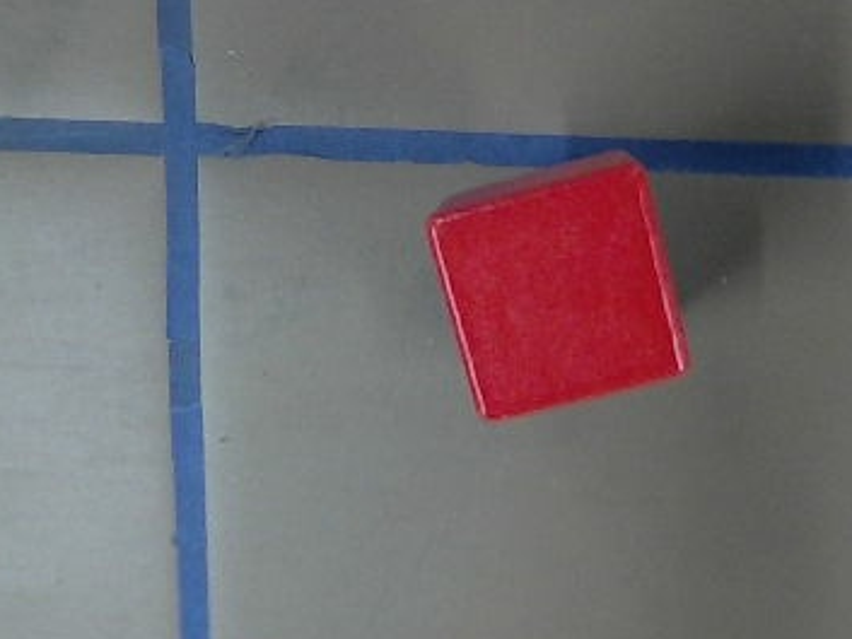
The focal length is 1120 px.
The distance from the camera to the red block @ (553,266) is 251 millimeters.
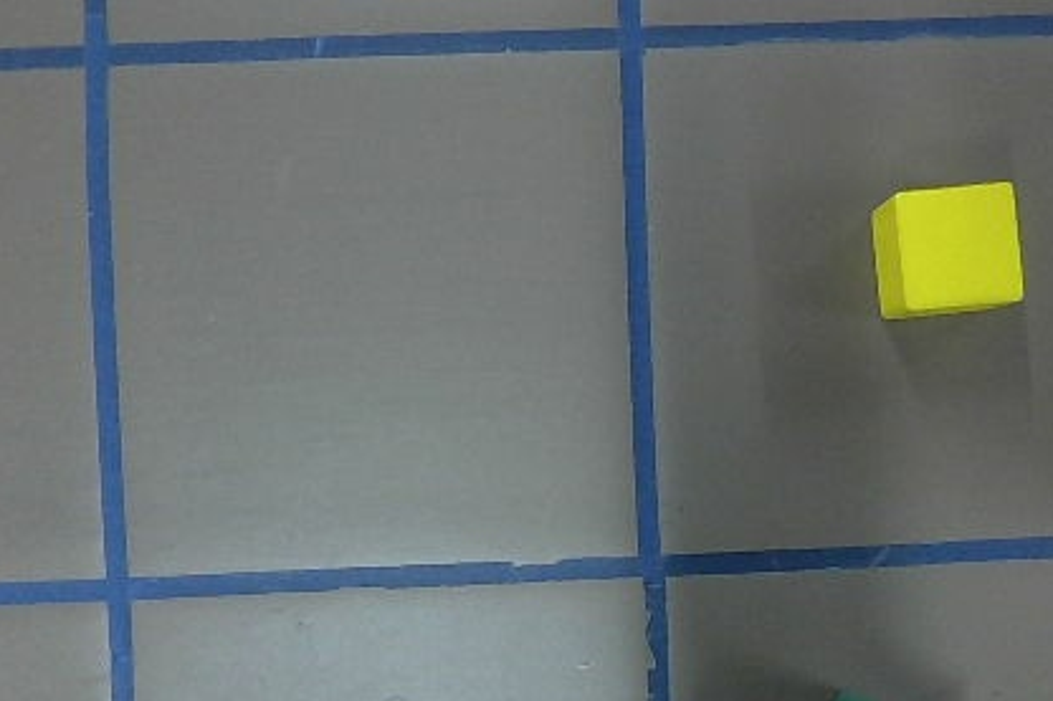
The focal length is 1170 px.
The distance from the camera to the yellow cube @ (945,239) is 482 millimeters.
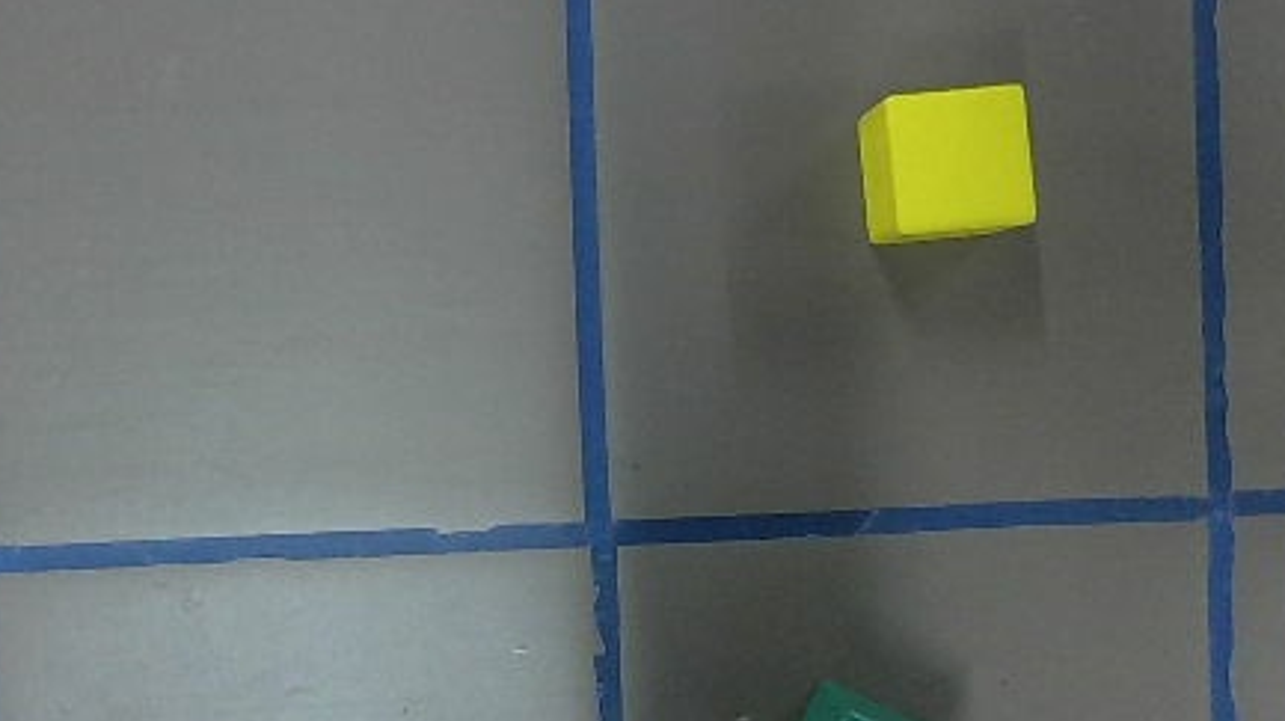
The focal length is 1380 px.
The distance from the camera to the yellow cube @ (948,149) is 482 millimeters.
